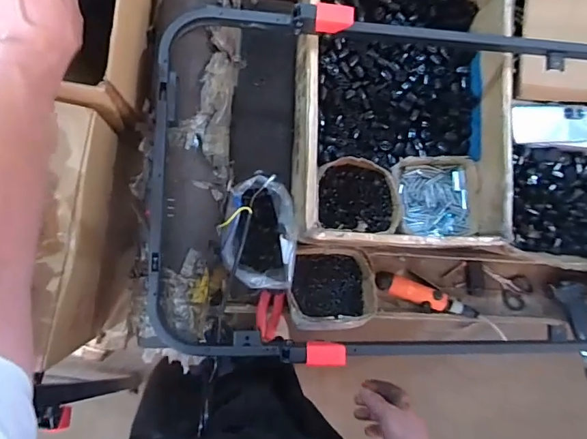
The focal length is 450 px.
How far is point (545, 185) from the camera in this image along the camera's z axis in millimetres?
920

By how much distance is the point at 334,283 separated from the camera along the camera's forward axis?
862 mm

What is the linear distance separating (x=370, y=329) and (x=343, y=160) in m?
0.950

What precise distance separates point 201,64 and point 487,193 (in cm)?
53.5

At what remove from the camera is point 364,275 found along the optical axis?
0.863 meters

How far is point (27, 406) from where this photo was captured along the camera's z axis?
0.294 meters

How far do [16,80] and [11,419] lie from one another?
0.300 meters

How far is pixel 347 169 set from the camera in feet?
2.782

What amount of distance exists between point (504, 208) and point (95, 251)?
2.135 feet

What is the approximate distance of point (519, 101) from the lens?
917mm

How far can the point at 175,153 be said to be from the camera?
660mm

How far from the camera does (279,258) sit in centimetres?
82.7

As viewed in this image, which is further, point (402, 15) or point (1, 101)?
point (402, 15)

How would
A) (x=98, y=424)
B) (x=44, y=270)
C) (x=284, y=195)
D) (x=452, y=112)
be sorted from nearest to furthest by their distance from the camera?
(x=44, y=270)
(x=284, y=195)
(x=452, y=112)
(x=98, y=424)

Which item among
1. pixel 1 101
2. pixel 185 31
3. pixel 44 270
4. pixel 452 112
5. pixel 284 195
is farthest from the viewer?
pixel 452 112

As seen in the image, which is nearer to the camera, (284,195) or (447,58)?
(284,195)

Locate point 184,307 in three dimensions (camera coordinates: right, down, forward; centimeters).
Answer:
(-15.7, 12.6, 65.6)

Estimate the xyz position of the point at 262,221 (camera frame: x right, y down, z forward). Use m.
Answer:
(-0.058, 0.004, 0.845)

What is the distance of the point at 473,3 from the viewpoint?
2.907ft

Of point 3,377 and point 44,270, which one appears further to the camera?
point 44,270

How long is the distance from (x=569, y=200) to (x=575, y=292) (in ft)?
0.625

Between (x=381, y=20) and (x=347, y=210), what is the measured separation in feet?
1.225

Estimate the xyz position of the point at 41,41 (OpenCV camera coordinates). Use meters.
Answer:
(-0.253, -0.179, 0.457)
